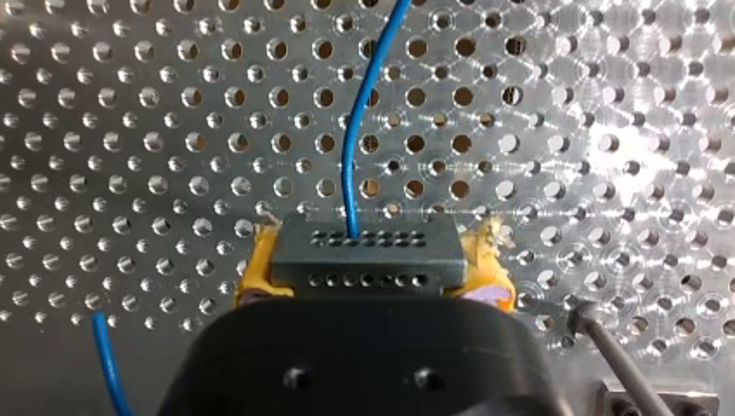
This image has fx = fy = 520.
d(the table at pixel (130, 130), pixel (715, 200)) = 10.3 in.
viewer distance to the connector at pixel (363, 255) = 4.5 in.
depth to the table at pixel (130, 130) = 9.6 in.
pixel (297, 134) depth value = 9.2 in.
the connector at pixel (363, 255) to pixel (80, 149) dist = 7.7 in.
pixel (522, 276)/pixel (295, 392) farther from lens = Pixel (522, 276).
